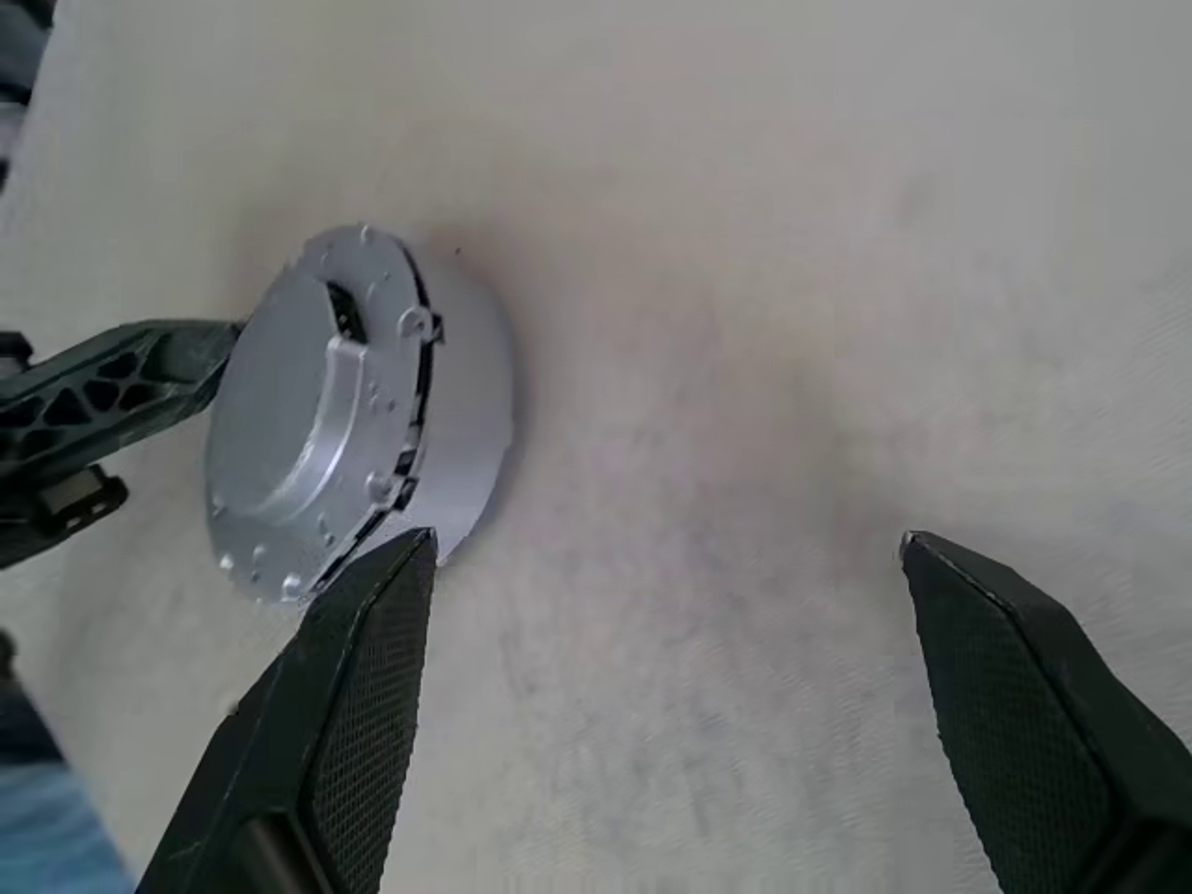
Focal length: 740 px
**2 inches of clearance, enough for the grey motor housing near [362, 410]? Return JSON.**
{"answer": false}

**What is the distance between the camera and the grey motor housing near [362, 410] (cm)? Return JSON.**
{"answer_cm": 15.5}

